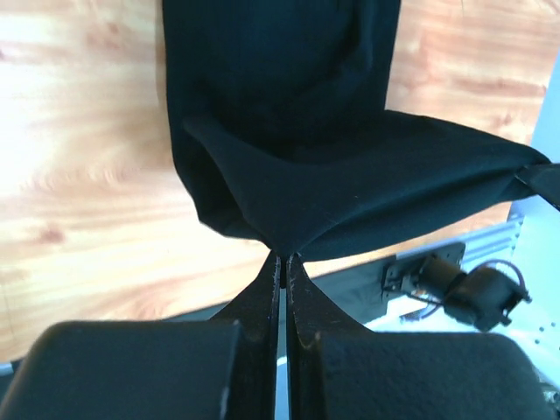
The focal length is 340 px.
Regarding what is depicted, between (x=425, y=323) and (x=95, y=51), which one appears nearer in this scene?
(x=95, y=51)

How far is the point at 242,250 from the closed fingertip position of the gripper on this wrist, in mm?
249

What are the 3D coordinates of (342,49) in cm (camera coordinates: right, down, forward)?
(5.9, -17.0, 35.5)

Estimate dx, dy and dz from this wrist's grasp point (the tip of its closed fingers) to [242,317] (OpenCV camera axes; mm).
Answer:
(-9, 3, -71)

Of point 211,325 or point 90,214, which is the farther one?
point 90,214

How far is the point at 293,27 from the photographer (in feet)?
1.052

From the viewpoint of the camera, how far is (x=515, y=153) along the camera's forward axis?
10.49 inches

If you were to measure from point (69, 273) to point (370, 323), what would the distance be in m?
0.443

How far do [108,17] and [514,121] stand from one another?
617 millimetres

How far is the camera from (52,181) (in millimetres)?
275

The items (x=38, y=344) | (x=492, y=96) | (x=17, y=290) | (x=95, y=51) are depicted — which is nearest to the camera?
(x=38, y=344)

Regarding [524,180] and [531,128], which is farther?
[531,128]

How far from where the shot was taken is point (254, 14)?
29.7cm

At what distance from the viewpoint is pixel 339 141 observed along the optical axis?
34.4cm

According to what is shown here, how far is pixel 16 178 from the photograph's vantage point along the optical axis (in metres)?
0.262

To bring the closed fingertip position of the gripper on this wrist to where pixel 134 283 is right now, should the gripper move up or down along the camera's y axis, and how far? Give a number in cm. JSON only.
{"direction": "down", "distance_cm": 5.0}

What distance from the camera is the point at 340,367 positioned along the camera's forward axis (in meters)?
0.031

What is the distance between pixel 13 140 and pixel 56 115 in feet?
0.115

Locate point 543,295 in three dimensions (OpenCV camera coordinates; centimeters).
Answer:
(54.7, 17.6, 71.6)

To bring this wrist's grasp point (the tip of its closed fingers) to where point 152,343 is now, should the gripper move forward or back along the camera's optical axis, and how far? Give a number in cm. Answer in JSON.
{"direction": "back", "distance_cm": 11.7}

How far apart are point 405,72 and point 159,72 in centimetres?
29.3

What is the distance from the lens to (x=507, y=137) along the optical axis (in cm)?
58.7

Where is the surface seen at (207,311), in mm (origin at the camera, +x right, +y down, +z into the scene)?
(-91, 116, 397)

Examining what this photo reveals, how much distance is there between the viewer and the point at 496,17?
0.467 metres

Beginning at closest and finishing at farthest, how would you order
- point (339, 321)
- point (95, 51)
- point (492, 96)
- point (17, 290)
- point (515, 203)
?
point (339, 321) < point (95, 51) < point (17, 290) < point (492, 96) < point (515, 203)

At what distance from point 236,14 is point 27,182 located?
0.219m

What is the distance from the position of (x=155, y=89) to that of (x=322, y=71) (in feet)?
0.546
